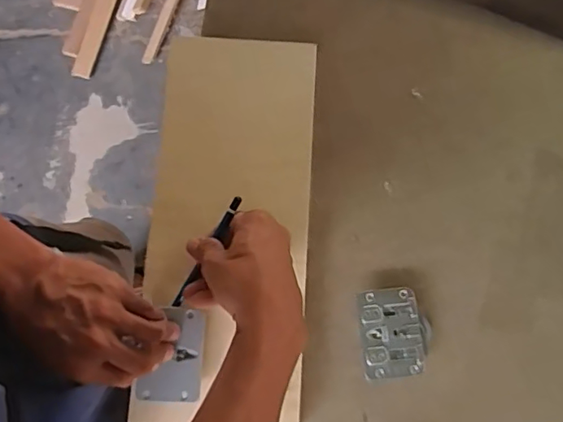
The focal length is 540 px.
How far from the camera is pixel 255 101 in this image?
0.529m

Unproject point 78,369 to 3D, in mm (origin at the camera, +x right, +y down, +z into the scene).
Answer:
(-147, 115, 394)

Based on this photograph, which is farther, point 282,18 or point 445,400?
point 282,18

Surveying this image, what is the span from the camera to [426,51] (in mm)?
558

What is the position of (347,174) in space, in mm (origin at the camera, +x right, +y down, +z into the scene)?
(68, -38, 548)

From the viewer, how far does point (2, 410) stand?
34.2 centimetres

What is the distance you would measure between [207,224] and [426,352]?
9.32 inches

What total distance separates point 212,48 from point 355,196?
207 mm

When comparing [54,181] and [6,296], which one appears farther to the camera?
[54,181]

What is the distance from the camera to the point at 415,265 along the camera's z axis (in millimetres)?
526

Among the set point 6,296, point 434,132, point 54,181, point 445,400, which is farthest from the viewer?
point 54,181

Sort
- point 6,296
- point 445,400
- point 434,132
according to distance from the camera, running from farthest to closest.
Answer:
point 434,132, point 445,400, point 6,296

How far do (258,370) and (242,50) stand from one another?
0.326 m

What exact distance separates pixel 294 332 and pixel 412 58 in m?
0.325

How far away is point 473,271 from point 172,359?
11.57 inches

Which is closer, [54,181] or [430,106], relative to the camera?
[430,106]

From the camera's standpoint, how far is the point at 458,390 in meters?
0.497

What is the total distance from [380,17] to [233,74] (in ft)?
0.556

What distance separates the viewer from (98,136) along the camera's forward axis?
1.375 meters

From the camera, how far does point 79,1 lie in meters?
1.425

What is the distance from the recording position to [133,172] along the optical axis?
4.430 ft

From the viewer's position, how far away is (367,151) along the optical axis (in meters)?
0.552

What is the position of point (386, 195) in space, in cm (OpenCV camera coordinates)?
(10.6, -1.6, 54.2)
